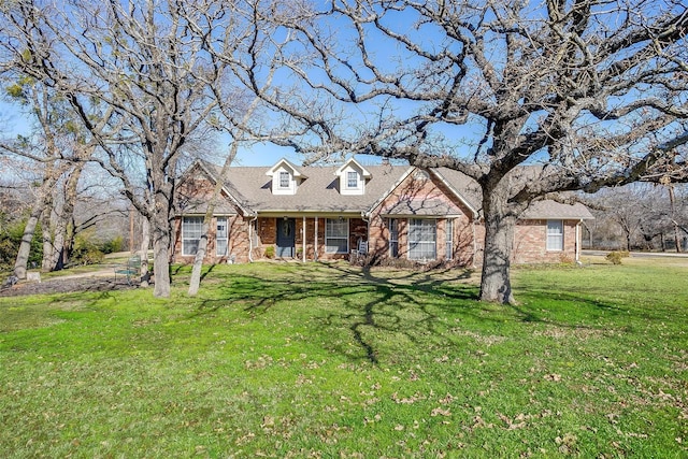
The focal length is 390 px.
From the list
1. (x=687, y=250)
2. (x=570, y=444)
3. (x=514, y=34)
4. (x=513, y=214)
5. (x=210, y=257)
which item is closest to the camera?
(x=570, y=444)

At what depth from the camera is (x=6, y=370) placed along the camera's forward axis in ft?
19.2

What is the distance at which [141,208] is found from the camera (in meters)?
10.9

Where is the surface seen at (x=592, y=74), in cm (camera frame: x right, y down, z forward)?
(392, -244, 620)

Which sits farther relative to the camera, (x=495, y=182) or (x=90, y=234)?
(x=90, y=234)

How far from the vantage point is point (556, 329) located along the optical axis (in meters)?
8.20

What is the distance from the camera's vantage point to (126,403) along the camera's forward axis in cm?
484

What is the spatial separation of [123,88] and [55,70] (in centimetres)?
160

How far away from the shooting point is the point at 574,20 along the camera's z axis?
718 centimetres

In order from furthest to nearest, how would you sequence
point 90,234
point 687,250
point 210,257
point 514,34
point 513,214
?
point 687,250 → point 90,234 → point 210,257 → point 513,214 → point 514,34

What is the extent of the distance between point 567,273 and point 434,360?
14.2 m

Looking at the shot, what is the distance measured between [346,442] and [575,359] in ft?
14.4

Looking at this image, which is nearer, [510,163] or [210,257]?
[510,163]

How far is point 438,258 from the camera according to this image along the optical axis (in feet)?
64.1

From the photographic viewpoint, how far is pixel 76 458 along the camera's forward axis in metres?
3.73

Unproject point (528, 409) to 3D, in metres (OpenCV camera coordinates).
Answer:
(2.17, 2.11, 4.62)

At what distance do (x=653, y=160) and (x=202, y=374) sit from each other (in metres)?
7.48

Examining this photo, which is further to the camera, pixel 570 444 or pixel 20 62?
pixel 20 62

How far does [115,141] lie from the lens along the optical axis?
1083 centimetres

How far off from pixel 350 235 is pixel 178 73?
44.4 feet

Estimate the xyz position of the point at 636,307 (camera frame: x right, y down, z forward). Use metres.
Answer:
(7.59, 2.03, 10.18)

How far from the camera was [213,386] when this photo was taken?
17.4 feet

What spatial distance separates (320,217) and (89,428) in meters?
18.2
